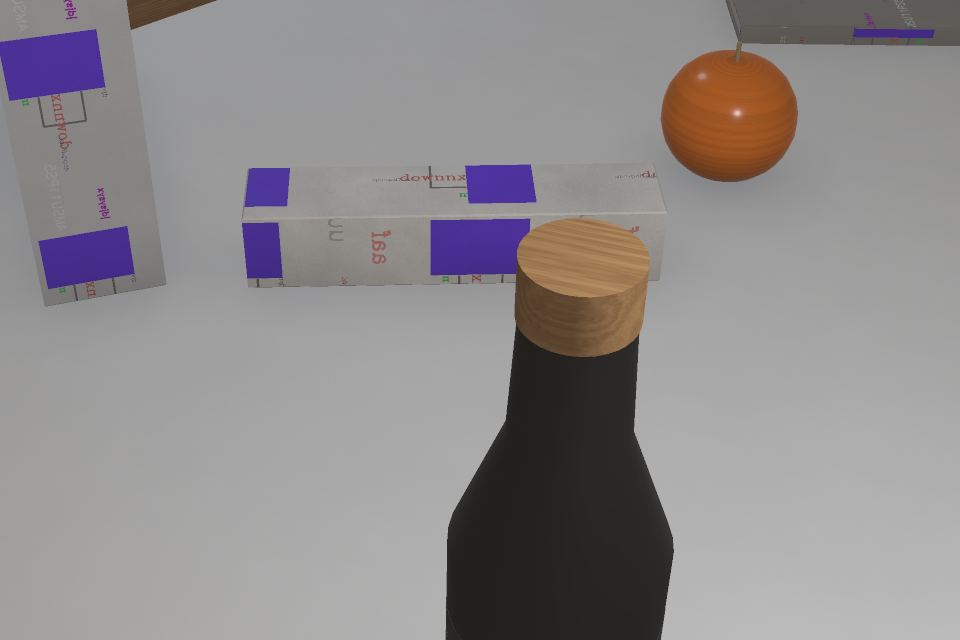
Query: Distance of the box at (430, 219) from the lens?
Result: 67.6 cm.
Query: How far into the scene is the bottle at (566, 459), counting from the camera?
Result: 34.9 cm.
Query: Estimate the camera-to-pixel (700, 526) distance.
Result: 58.2 cm.
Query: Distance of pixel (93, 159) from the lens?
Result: 64.3 cm.
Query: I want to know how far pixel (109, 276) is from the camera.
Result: 68.2 cm.
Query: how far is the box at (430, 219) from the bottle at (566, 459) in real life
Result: 33.9 cm.
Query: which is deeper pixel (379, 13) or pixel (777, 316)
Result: Pixel (379, 13).
